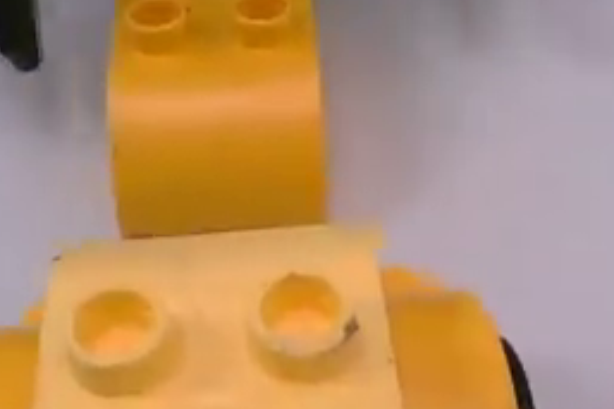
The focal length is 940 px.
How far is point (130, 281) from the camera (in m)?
0.086
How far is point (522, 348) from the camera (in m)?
0.128
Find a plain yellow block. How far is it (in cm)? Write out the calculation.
Pixel: (216, 132)
Edges: (108, 93), (318, 78)
Apparent size = √((318 − 108)² + (93 − 78)²) = 211 px
Real size ≈ 3.0 cm
Distance = focal length × real size / apparent size = 940 × 3.0 / 211 = 13.4 cm
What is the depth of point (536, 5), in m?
0.176
